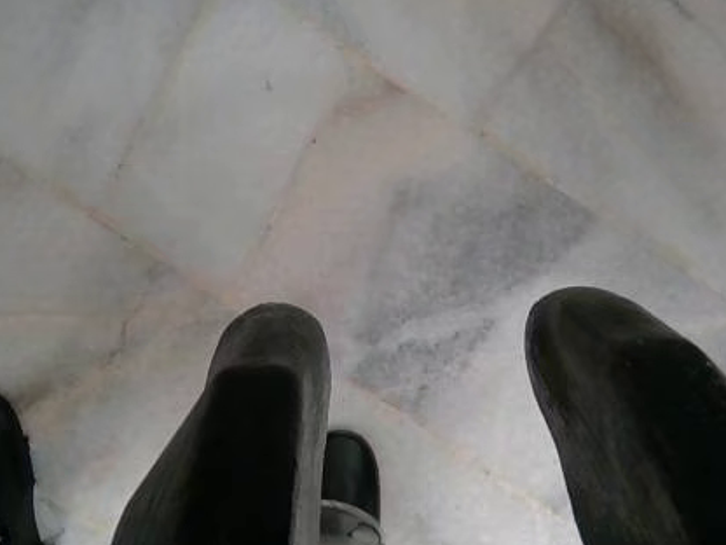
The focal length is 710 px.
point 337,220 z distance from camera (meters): 0.636
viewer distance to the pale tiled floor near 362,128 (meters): 0.643
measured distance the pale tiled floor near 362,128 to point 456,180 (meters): 0.097
